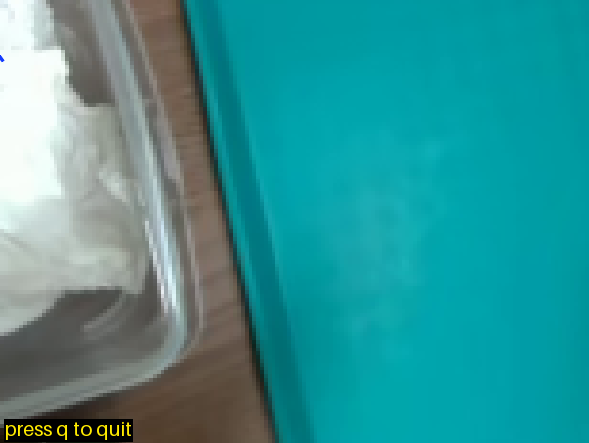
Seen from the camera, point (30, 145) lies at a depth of 358 mm.
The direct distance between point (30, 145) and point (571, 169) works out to 250 mm.
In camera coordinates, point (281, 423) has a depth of 385 mm.
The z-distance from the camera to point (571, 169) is 411 mm.
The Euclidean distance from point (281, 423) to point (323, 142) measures 130 mm.
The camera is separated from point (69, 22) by 370 mm.
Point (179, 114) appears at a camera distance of 400 mm.
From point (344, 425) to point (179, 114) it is 163 mm.
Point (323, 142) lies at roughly 402 mm from the camera.
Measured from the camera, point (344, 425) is 395 mm away.
